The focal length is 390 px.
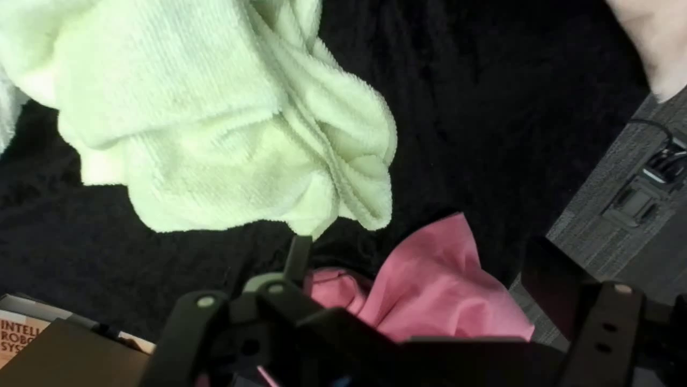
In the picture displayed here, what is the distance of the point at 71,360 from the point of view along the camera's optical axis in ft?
2.198

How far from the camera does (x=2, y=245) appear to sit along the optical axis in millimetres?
284

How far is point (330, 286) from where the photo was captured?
0.273 meters

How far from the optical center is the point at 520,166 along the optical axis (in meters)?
0.264

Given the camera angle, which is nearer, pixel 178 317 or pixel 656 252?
pixel 178 317

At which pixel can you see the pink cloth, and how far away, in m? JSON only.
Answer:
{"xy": [440, 284], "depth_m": 0.247}

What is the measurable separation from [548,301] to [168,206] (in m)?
0.176

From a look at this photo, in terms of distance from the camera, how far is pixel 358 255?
28.0 centimetres

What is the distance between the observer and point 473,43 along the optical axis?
23.7 centimetres

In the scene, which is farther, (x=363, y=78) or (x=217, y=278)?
(x=217, y=278)

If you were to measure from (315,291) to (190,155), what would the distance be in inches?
5.09

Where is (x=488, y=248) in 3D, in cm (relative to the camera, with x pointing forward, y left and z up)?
(27.9, -10.1, -3.7)

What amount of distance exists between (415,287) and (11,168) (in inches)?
10.98

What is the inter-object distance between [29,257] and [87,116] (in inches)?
6.91

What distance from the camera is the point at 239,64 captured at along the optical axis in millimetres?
181

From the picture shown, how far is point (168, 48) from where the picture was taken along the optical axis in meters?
0.172

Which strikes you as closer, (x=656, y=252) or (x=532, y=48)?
(x=532, y=48)

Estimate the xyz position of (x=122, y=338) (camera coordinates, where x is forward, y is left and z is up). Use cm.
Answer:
(75.3, 42.8, -27.4)
